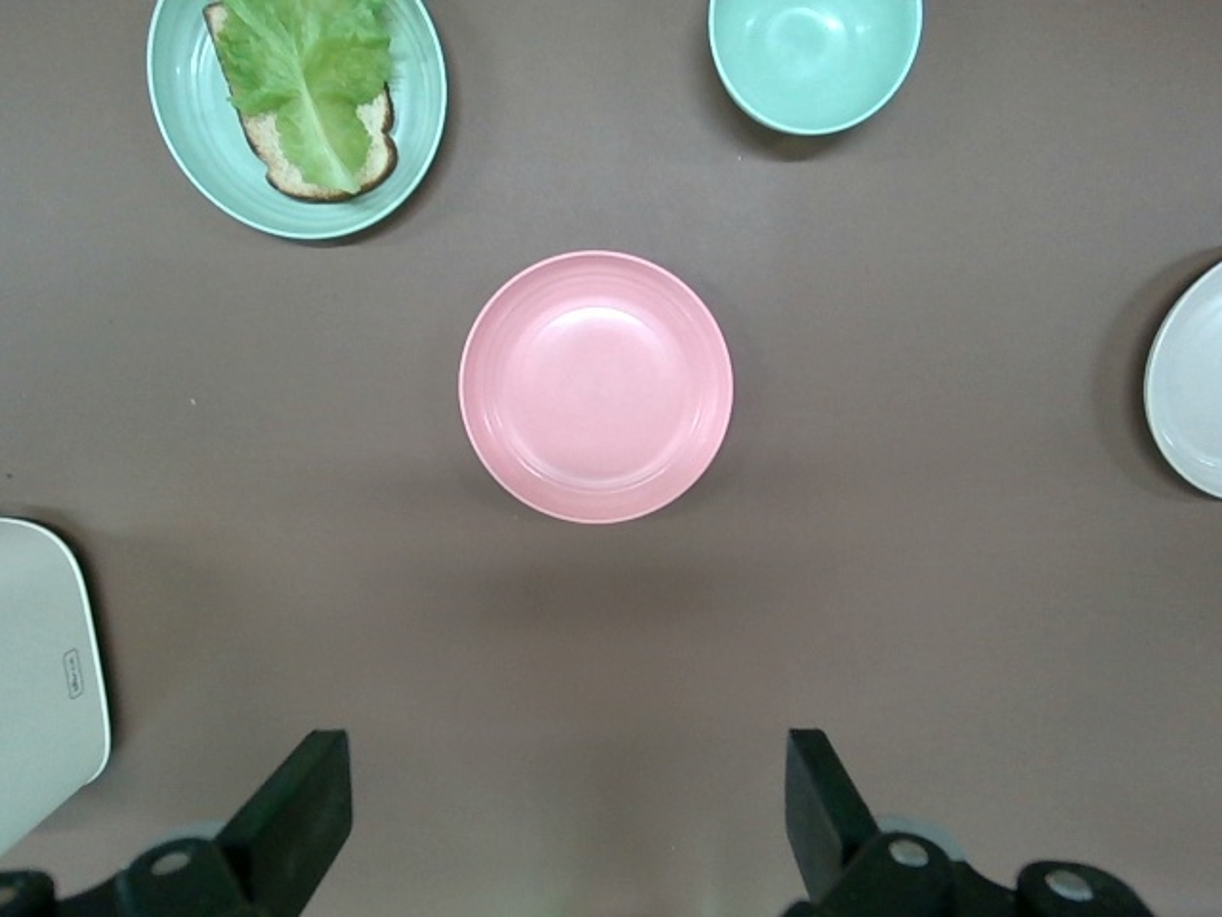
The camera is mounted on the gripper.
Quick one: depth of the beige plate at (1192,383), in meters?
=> About 0.550 m.
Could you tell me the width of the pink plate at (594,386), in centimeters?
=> About 20.1 cm.
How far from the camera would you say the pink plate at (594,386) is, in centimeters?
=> About 55.9 cm.
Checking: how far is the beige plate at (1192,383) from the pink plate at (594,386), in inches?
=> About 17.7 in.
